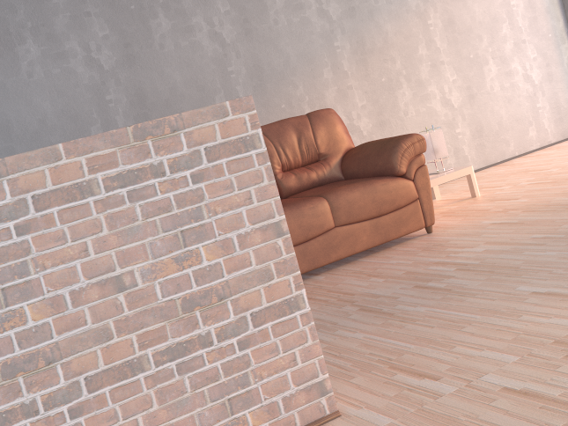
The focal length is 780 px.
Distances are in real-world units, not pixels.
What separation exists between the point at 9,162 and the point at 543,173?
198 inches

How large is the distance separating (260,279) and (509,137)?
5.77 m

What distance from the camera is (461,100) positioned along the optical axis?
7.39m

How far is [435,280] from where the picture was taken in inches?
153

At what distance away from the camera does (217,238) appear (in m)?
2.36

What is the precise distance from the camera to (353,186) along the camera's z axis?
486 cm

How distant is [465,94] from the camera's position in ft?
24.3

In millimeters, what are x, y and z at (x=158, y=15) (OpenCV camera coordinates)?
(-990, -1564, 6076)

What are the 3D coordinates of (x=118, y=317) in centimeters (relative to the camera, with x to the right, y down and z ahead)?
(-47, 30, 222)

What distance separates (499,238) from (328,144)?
1.57 meters

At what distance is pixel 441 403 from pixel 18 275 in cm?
130

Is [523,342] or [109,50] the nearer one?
[523,342]

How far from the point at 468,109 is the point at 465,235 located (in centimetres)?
298

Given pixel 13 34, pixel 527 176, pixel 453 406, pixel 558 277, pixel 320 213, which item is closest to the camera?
pixel 453 406

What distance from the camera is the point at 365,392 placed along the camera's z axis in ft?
8.77

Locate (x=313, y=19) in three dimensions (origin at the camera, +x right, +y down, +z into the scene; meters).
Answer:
(0.25, -1.67, 6.70)

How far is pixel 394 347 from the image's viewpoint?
10.0 feet

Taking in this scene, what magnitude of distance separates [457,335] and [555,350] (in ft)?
1.50

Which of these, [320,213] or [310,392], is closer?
[310,392]

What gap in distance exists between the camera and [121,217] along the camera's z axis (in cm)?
222

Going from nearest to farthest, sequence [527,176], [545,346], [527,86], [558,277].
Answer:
[545,346], [558,277], [527,176], [527,86]

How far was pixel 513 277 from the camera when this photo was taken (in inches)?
140

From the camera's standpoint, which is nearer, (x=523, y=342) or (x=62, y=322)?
(x=62, y=322)
